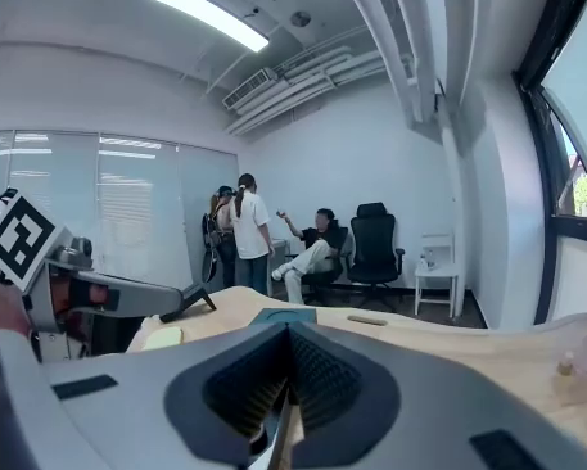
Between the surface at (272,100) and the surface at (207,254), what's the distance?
2.48 meters
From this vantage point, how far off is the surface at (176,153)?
2.51 meters
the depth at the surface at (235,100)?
2.47 meters
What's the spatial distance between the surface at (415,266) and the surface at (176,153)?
3.63 meters
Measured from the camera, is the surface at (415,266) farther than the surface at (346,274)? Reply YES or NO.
NO
